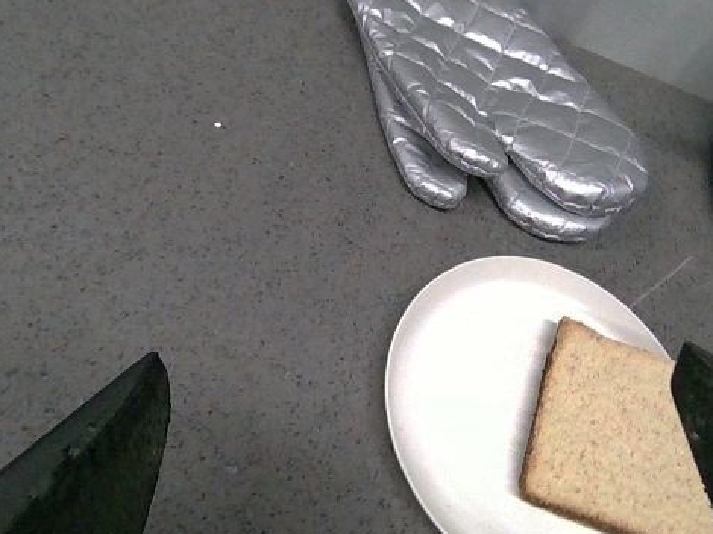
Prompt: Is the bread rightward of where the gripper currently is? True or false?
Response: true

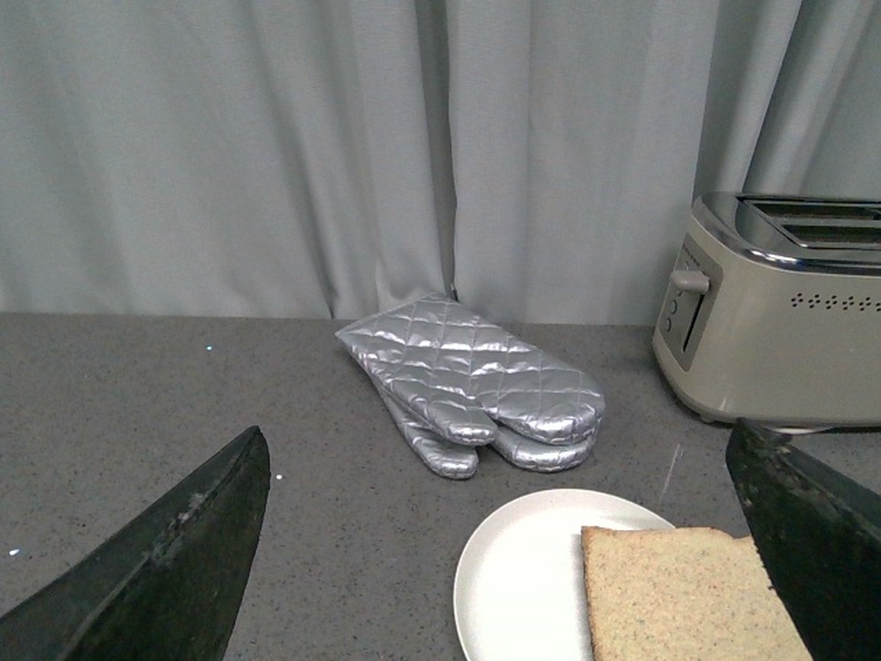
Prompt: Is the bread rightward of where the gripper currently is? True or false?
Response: true

